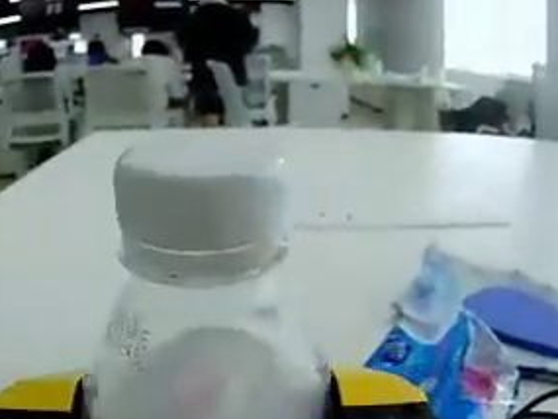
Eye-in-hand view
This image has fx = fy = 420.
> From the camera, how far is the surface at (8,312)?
282 mm
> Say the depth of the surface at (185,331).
71 mm
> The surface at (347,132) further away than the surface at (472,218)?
Yep
